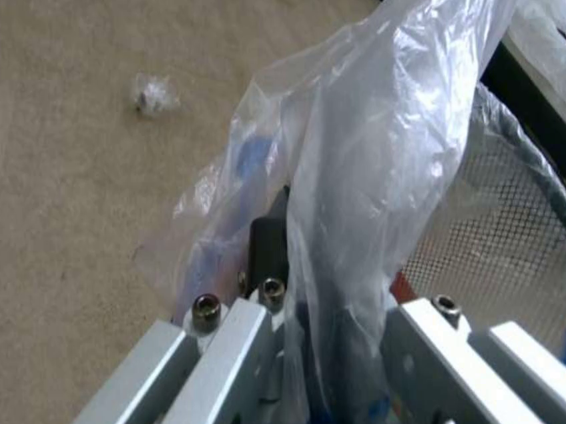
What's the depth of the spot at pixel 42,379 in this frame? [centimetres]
around 40.7 centimetres
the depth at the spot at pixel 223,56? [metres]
around 0.984 metres
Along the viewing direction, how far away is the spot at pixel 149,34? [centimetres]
around 84.4 centimetres
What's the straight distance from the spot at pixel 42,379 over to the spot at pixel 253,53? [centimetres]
around 90.6 centimetres
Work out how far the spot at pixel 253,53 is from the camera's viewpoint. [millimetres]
around 1084 millimetres
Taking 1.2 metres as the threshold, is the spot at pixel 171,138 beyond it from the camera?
no
